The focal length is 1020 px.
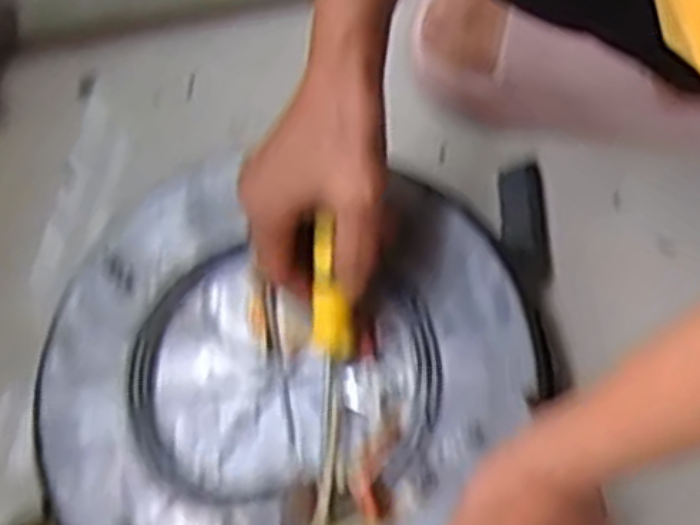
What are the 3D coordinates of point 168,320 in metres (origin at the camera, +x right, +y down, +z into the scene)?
(-0.098, 0.030, 0.547)

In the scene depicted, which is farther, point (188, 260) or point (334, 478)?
point (188, 260)

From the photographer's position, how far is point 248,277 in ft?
1.813

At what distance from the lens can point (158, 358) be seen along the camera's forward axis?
541mm

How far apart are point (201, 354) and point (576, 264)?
8.85 inches

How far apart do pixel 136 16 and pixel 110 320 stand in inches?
8.20

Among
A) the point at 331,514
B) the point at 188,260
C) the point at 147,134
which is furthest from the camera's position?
the point at 147,134

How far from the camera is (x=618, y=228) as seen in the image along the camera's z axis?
607mm

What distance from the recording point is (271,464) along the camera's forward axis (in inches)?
20.58

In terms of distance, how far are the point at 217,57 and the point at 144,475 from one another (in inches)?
10.40

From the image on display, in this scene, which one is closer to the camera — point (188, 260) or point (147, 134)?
point (188, 260)

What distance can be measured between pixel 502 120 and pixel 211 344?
0.220m

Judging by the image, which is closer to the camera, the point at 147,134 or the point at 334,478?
the point at 334,478

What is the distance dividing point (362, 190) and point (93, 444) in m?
0.199

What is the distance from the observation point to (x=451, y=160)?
62.1 cm

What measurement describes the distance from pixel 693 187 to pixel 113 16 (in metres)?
0.371

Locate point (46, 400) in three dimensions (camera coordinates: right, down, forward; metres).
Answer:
(-0.161, 0.072, 0.540)

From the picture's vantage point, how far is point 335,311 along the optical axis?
0.505 metres

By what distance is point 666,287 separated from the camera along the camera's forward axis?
602 millimetres

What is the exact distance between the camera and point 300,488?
0.514 metres

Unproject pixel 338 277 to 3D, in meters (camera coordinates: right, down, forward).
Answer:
(-0.006, 0.007, 0.496)

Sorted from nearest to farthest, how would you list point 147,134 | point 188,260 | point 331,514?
point 331,514 → point 188,260 → point 147,134

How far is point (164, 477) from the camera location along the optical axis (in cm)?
52.4
